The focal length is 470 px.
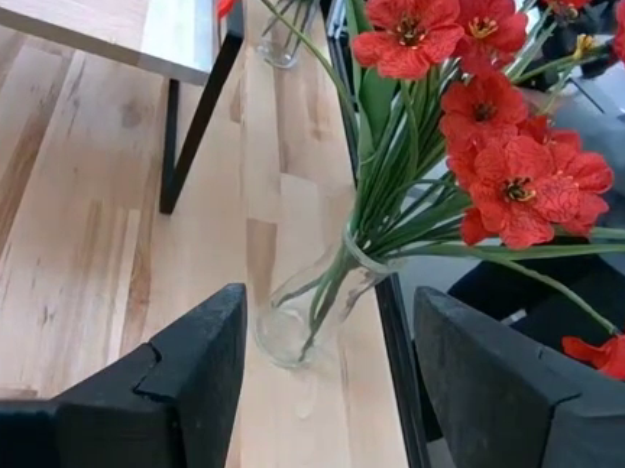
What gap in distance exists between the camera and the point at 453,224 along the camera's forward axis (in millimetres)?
233

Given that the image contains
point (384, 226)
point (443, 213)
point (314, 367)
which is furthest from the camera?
point (314, 367)

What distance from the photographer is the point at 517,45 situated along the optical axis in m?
0.193

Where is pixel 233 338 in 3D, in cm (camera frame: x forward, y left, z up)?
(8.6, 1.5, -1.9)

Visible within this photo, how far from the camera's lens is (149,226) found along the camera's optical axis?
1.264ft

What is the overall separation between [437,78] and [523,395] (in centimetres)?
15.7

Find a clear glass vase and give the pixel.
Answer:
[305,309]

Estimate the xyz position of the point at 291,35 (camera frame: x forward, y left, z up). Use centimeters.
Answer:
(67.4, 3.1, 28.9)

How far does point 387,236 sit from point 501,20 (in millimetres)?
118

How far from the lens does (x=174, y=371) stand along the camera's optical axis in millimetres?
64

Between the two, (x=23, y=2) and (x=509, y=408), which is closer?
(x=509, y=408)

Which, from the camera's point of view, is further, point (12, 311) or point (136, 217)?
point (136, 217)

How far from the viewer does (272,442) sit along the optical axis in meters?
0.333

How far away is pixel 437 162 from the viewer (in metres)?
0.226

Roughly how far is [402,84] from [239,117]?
13.75 inches

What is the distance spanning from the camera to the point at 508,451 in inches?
2.76

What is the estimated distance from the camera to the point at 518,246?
0.505 feet

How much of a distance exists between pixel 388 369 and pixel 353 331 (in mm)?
44
